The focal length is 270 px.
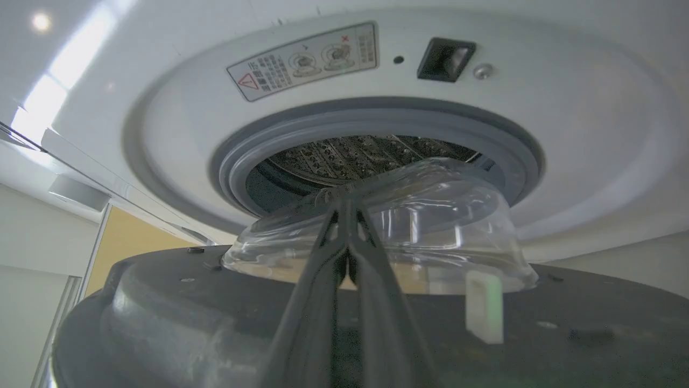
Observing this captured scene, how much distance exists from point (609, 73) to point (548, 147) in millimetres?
79

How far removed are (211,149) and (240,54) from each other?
0.107 meters

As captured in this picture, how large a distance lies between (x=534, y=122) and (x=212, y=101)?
0.209 meters

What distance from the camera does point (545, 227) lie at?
346mm

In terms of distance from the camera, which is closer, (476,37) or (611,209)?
(476,37)

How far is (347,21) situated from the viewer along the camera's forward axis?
112mm

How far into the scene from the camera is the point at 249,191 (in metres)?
0.292

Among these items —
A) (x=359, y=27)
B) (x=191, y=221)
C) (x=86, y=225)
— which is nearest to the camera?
(x=359, y=27)

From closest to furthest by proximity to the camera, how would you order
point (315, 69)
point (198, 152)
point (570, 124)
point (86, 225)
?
1. point (315, 69)
2. point (570, 124)
3. point (198, 152)
4. point (86, 225)

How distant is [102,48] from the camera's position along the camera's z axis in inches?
4.30

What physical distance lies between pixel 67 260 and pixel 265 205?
11.095ft

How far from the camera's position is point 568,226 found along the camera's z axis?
1.074 ft

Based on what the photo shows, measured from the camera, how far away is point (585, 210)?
291 mm

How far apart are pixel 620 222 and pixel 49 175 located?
0.650m

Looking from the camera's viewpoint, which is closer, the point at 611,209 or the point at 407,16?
the point at 407,16

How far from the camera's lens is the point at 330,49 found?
12.6 cm

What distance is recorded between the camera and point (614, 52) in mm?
113

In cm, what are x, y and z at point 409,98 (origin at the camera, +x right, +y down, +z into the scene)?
(3.9, -5.6, 15.9)

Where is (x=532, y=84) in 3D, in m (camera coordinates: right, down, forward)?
(0.104, -0.060, 0.144)

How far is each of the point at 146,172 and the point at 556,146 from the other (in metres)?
0.352

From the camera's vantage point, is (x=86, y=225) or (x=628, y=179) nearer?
(x=628, y=179)

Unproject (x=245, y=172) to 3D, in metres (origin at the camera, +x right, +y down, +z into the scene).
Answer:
(-0.091, -0.018, 0.243)

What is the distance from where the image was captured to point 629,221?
0.313 m
